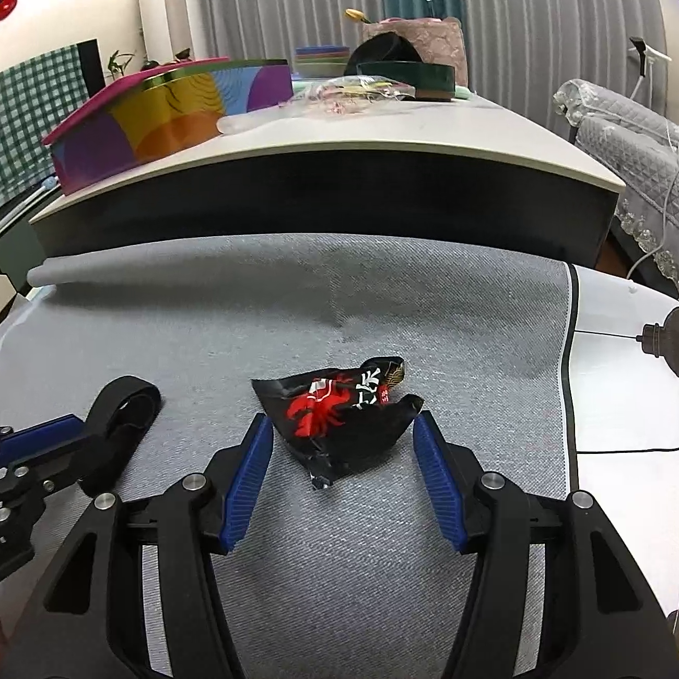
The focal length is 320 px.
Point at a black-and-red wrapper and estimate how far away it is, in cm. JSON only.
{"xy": [337, 420], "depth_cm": 12.2}
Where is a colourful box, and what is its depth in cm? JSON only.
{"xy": [149, 118], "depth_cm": 17.5}
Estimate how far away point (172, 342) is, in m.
0.19
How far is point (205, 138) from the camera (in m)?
0.21
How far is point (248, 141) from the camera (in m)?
0.17
